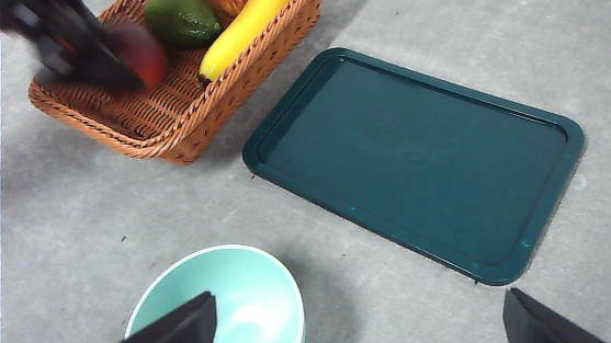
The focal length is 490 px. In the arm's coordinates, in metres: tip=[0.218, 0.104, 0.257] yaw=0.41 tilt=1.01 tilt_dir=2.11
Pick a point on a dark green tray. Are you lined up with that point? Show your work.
Dark green tray: at (416, 161)
Going straight down, the gripper lands: below the image
Error right in the image ≈ 0.005 m
Error up in the image ≈ 0.218 m
Image right, in the arm's axes = (cos(yaw), sin(yaw)) = (cos(0.41), sin(0.41)) = (0.917, 0.399)
Image up, in the arm's axes = (-sin(yaw), cos(yaw)) = (-0.399, 0.917)
Move = error right × image right + error up × image up = 0.005 × (0.917, 0.399) + 0.218 × (-0.399, 0.917) = (-0.082, 0.202) m
New position = tip + move = (0.218, 0.104) + (-0.082, 0.202) = (0.136, 0.306) m
Length of the move = √((-0.082)² + 0.202²) = 0.218 m
Lined up (within 0.02 m)? 0.218 ≥ 0.02, so no
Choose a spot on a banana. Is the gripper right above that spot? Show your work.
Banana: at (250, 3)
Going straight down, the gripper lands: below the image
Error right in the image ≈ -0.139 m
Error up in the image ≈ 0.381 m
Image right, in the arm's axes = (cos(yaw), sin(yaw)) = (cos(0.41), sin(0.41)) = (0.917, 0.399)
Image up, in the arm's axes = (-sin(yaw), cos(yaw)) = (-0.399, 0.917)
Move = error right × image right + error up × image up = -0.139 × (0.917, 0.399) + 0.381 × (-0.399, 0.917) = (-0.279, 0.294) m
New position = tip + move = (0.218, 0.104) + (-0.279, 0.294) = (-0.061, 0.398) m
Length of the move = √((-0.279)² + 0.294²) = 0.405 m
Lined up (within 0.02 m)? 0.405 ≥ 0.02, so no
